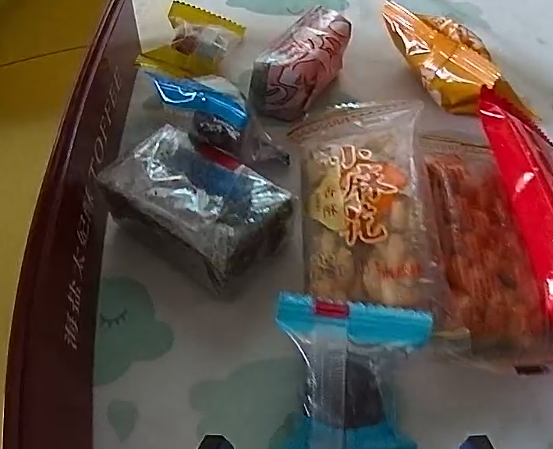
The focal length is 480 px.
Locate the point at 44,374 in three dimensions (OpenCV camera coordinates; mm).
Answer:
(-63, 36, 114)

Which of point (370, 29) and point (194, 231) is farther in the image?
point (370, 29)

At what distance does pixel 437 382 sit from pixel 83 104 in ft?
0.503

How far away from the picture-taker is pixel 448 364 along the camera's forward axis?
0.494ft

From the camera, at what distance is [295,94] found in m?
0.196

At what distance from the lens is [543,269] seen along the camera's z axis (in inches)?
5.50

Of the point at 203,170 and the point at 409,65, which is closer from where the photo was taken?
the point at 203,170

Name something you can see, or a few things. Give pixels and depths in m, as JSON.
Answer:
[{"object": "blue-wrapped snack", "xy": [343, 394], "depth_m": 0.123}]

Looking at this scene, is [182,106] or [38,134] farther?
[38,134]

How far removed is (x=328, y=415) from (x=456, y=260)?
64 mm

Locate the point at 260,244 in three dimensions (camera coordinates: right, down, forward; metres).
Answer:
(-0.005, 0.006, 0.156)

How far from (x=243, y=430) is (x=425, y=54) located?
6.91 inches

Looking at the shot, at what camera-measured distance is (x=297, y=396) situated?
0.481ft

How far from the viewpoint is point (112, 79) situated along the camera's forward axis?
189 mm

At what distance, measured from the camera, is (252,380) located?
0.149 meters

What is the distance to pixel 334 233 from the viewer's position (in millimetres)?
153

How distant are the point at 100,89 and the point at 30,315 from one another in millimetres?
96

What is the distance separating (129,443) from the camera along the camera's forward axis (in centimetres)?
13.8
